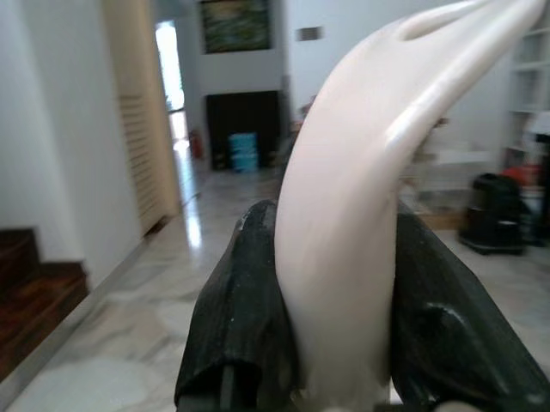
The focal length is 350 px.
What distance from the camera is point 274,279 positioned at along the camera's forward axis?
63 mm

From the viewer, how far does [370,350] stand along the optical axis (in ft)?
0.20

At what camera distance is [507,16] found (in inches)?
3.12

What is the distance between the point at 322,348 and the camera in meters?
0.06

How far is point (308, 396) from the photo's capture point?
6.5cm

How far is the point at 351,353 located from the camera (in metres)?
0.06

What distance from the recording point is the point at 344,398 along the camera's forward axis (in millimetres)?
65

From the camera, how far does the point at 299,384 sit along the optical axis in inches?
2.52
